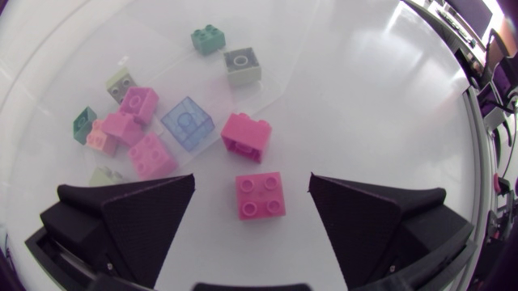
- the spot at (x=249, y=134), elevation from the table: 3.1 cm
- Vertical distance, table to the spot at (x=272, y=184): 1.9 cm
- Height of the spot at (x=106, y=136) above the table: 2.9 cm
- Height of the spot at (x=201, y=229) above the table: 0.0 cm
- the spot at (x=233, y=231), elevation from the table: 0.0 cm
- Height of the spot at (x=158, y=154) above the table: 2.4 cm
